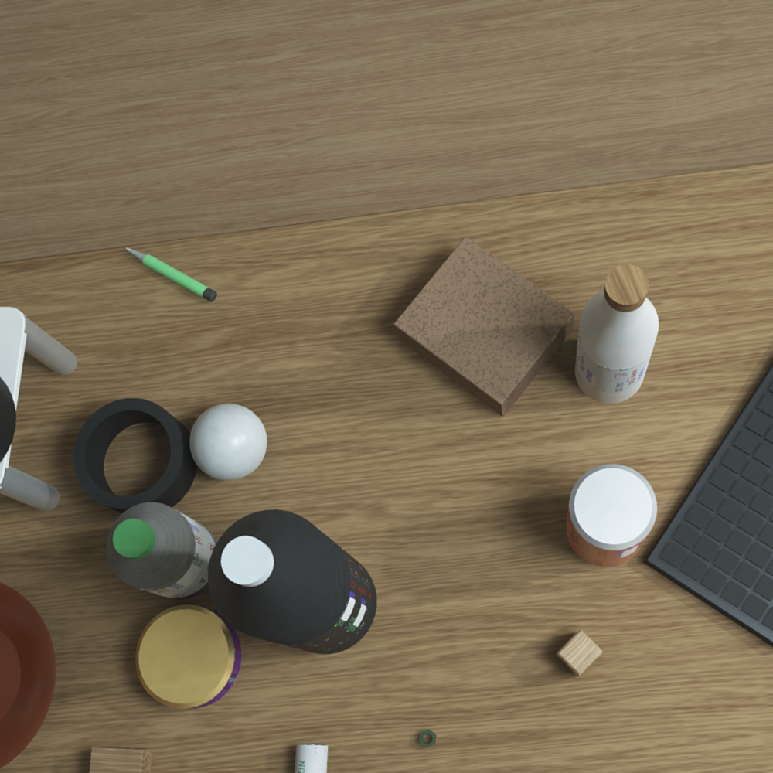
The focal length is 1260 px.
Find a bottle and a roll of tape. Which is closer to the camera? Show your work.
Bottle: pixel (616, 337), depth ≈ 94.1 cm
Roll of tape: pixel (106, 432), depth ≈ 112.1 cm
Compare the depths: 94.1 < 112.1
Closer to the camera: bottle
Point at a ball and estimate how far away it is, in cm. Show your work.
Position in the image: (228, 441)
Edge pixels: (200, 469), (254, 415)
Apparent span = √((254 - 200)² + (469 - 415)²) = 76 px
Real span ≈ 6.4 cm
Depth = focal length · real span / apparent span = 1260 · 6.4 / 76 = 106.1 cm
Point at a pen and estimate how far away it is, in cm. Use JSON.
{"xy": [175, 275], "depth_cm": 116.5}
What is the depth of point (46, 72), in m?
2.305
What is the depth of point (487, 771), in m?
1.034
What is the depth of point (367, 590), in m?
1.021
